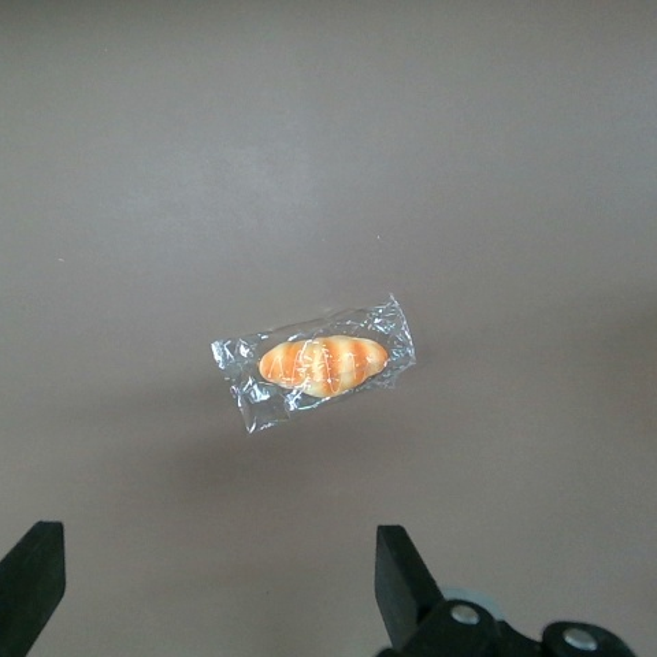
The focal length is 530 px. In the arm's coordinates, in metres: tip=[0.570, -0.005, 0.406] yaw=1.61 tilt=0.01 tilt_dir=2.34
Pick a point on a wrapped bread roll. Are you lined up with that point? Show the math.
Wrapped bread roll: at (320, 364)
Where the gripper would land: (238, 324)
Error right in the image ≈ 0.084 m
Error up in the image ≈ -0.039 m
Image right, in the arm's axes = (cos(yaw), sin(yaw)) = (cos(1.61), sin(1.61)) = (-0.039, 0.999)
Image up, in the arm's axes = (-sin(yaw), cos(yaw)) = (-0.999, -0.039)
Move = error right * image right + error up * image up = 0.084 * (-0.039, 0.999) + (-0.039) * (-0.999, -0.039) = (0.036, 0.085) m
Target = tip + move = (0.570, -0.005) + (0.036, 0.085) = (0.606, 0.080) m
Distance to move = sqrt(0.036^2 + 0.085^2) = 0.092 m
Lined up (within 0.02 m)? 0.092 >= 0.02, so no
